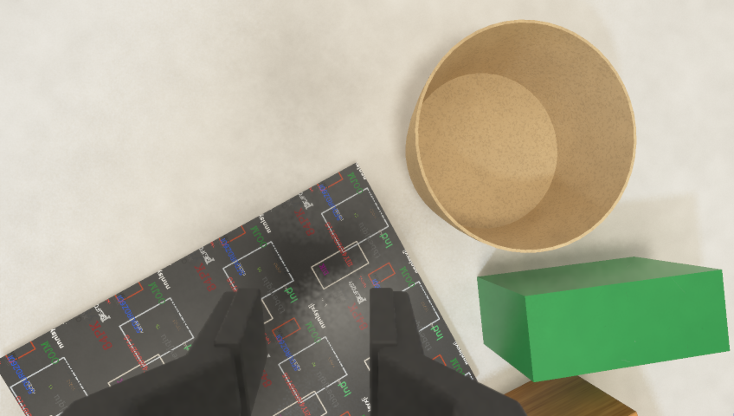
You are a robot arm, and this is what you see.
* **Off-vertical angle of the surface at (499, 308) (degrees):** 0
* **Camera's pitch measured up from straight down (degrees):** 7
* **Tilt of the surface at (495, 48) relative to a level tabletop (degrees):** 82
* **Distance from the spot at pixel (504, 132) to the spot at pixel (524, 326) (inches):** 5.2
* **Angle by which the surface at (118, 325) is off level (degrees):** 0
